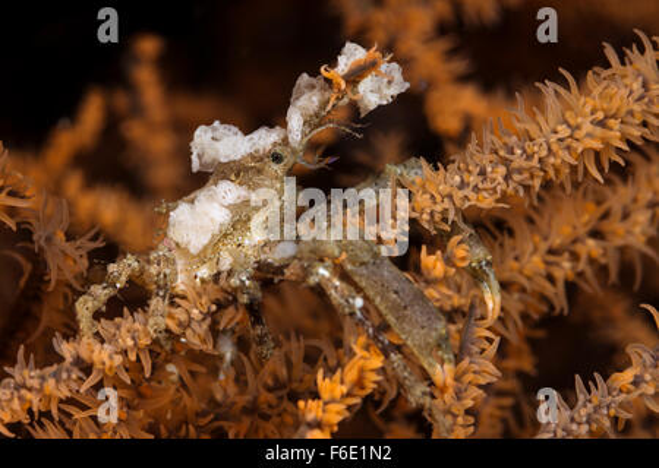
Operator: Which is nearest the camera out of the surface at <599, 341> and the decorator crab located at <325, 265>?
Robot: The decorator crab located at <325, 265>.
Operator: Distance from camera to the surface at <407, 189>: does it exceed 30 millimeters?
Robot: Yes.
Operator: Tell me the distance from the viewpoint to the surface at <268, 189>. Use millimeters.
Robot: 85 millimeters.
Operator: Depth estimate for the surface at <507, 151>, please. Use millimeters.
Robot: 79 millimeters.
Operator: Checking: how far is the decorator crab located at <325, 265> from the surface at <599, 341>, in millimeters?
Robot: 40 millimeters.
Operator: what's the real distance the surface at <507, 151> to the surface at <407, 189>
Use millimeters.
Robot: 9 millimeters.
